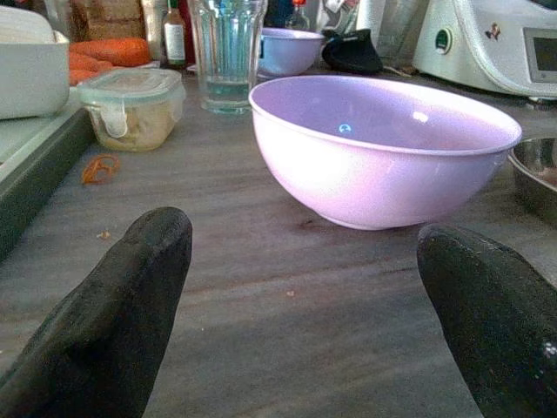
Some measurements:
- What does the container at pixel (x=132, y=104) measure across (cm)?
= 6.8
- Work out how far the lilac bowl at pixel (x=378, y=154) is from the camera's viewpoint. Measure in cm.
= 14.0
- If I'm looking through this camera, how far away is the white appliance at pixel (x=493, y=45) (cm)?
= 48.4
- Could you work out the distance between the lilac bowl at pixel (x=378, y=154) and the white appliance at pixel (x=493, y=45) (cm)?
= 47.5
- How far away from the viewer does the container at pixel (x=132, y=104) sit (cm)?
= 24.4
